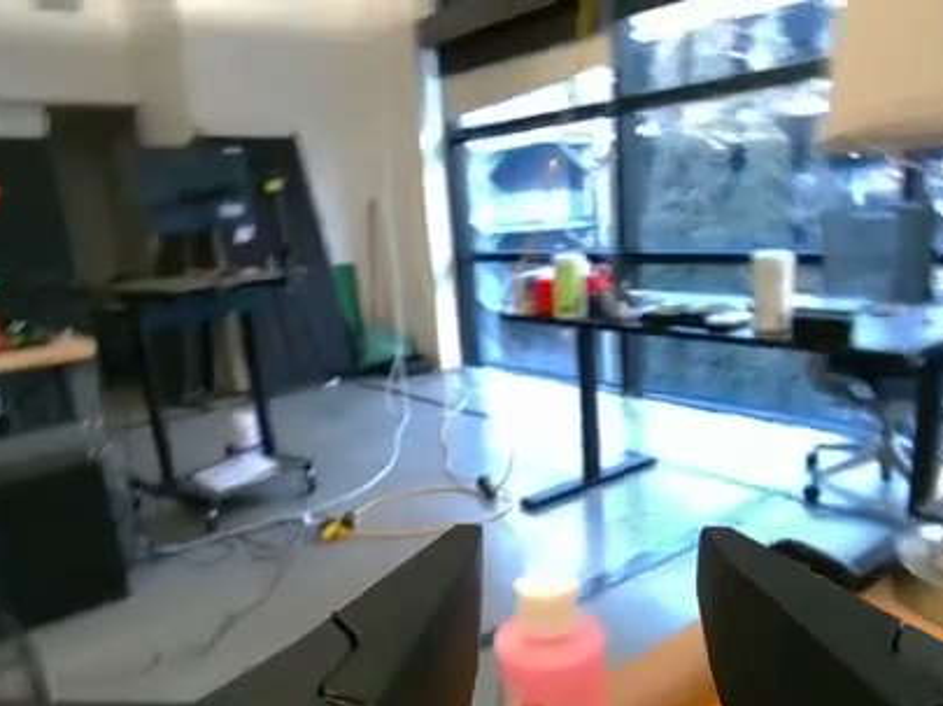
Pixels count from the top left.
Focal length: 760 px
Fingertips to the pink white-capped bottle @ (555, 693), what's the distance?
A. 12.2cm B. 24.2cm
B.
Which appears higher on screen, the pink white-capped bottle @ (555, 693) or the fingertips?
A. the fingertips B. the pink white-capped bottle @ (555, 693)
A.
